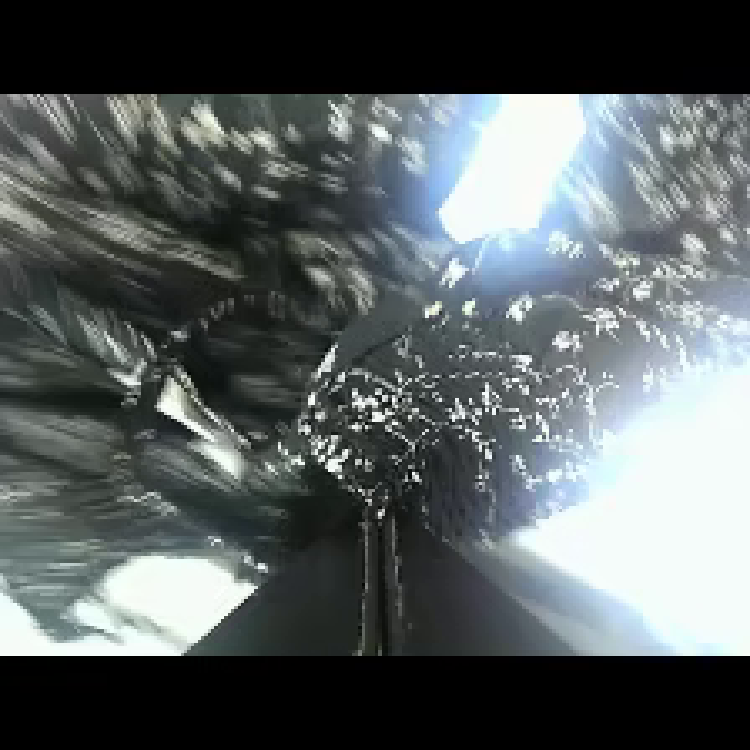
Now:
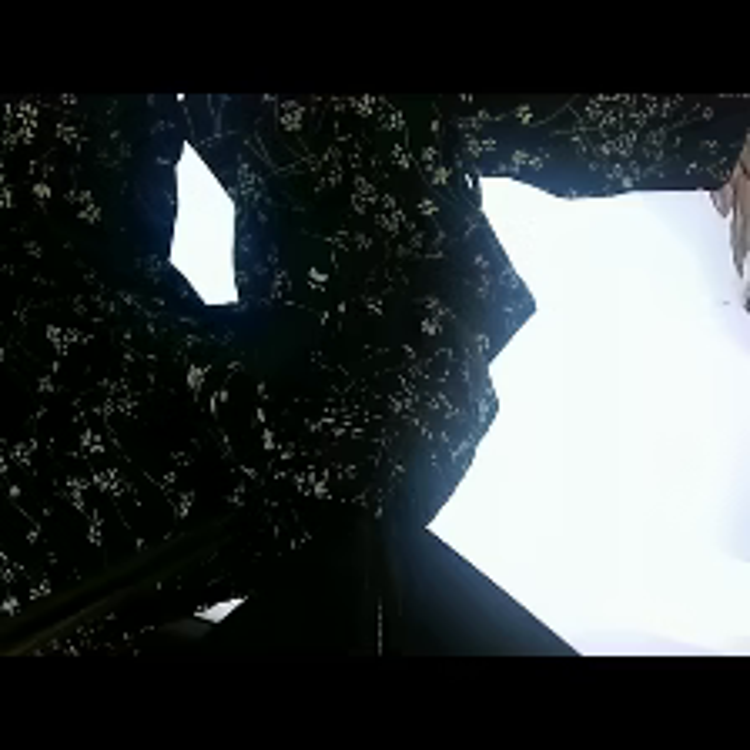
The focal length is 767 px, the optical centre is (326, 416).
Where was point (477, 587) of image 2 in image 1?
on the gripper
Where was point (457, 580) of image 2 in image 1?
on the gripper
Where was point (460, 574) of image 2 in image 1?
on the gripper
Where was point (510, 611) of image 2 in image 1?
on the gripper
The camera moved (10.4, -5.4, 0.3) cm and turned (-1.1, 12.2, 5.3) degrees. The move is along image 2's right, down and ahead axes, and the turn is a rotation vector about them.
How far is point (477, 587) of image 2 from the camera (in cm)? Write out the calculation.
Same point in image 1: it moves with the camera, so can't triangulate
Estimated depth ~ 12.2 cm
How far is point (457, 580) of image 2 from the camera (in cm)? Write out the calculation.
Same point in image 1: it moves with the camera, so can't triangulate
Estimated depth ~ 12.5 cm
